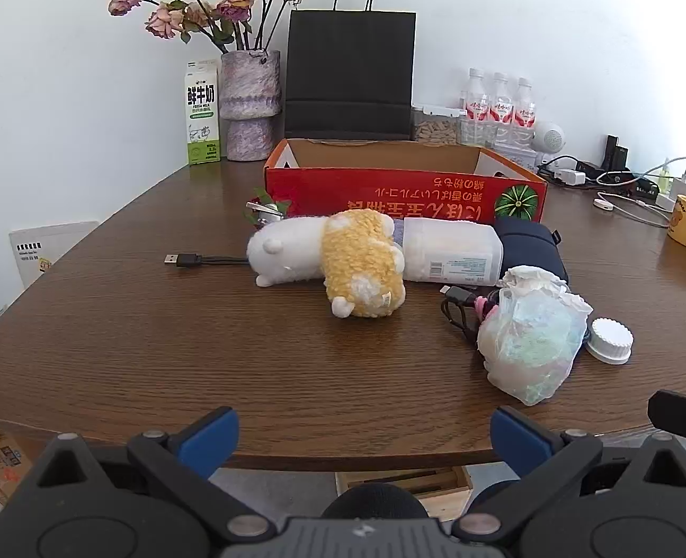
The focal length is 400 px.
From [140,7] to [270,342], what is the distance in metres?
0.975

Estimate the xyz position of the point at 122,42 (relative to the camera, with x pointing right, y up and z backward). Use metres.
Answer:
(-0.564, 0.611, -0.759)

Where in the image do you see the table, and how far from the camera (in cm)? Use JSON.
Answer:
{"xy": [104, 328], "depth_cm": 27.6}

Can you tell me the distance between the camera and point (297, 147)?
0.616 meters

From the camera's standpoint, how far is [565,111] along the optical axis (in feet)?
2.732

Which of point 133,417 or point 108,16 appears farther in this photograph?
point 108,16

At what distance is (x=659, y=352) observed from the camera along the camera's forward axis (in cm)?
25.2

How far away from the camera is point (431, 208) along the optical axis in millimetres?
436

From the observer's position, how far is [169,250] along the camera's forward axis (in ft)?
1.326

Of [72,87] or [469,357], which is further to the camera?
[72,87]

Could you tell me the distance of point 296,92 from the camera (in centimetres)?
74.4

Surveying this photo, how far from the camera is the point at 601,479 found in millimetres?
72

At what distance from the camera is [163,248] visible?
40.8 cm

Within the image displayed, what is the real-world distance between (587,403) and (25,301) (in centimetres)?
50.0

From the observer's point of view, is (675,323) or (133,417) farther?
(675,323)

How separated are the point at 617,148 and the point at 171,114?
1.140 m

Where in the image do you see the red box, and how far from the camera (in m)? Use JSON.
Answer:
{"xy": [406, 190], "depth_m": 0.424}

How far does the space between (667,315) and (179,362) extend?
0.444m

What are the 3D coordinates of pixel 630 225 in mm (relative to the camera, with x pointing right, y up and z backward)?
(503, 107, -561)
